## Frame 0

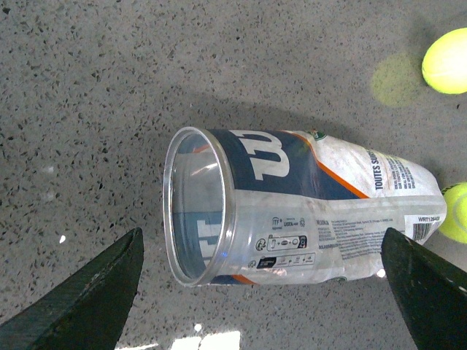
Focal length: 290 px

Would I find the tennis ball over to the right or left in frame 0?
right
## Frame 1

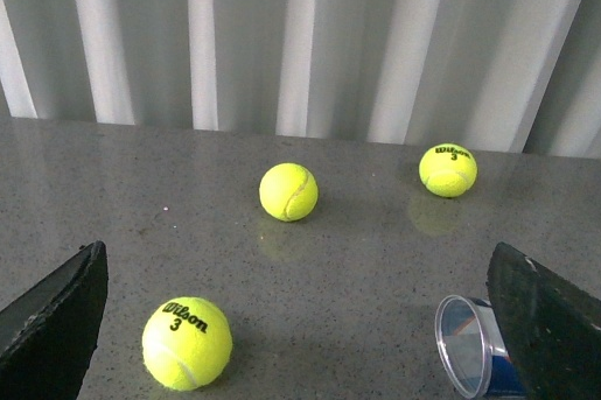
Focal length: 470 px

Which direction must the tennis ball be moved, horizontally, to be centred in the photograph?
right
